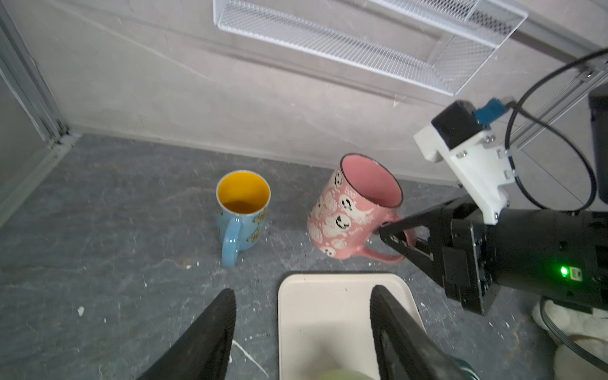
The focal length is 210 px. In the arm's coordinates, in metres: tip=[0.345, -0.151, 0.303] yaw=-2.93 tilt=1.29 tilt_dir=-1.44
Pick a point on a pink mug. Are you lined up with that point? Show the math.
Pink mug: pixel (352, 211)
Going straight down, the gripper lands: below the picture
Gap right in the picture ≈ 0.079 m
Gap up in the picture ≈ 0.119 m
Picture right, in the arm's axes = (cos(yaw), sin(yaw)) = (cos(-2.93), sin(-2.93)) = (-0.978, -0.210)
Picture up, in the arm's axes = (-sin(yaw), cos(yaw)) = (0.210, -0.978)
Move = gap right × picture right + gap up × picture up = 0.079 × (-0.978, -0.210) + 0.119 × (0.210, -0.978) = (-0.052, -0.133) m
New position = tip + move = (0.345, -0.151) + (-0.052, -0.133) = (0.293, -0.284) m
Length of the move = √((-0.052)² + (-0.133)²) = 0.143 m
Lined up (within 0.02 m)? 0.143 ≥ 0.02, so no
